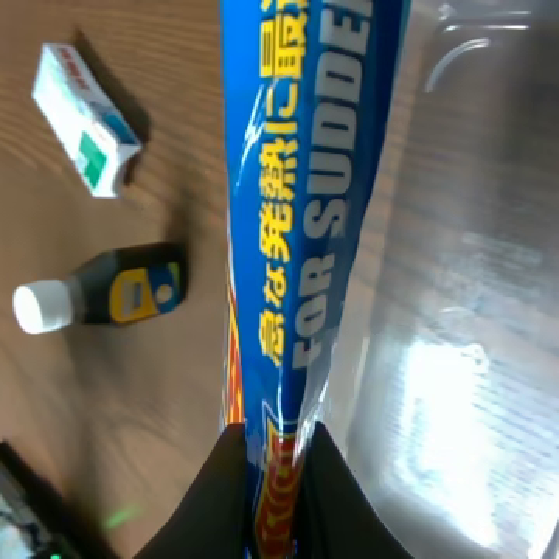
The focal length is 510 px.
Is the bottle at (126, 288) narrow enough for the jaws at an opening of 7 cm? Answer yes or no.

Yes

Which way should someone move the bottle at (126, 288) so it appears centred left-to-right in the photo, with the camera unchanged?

Right

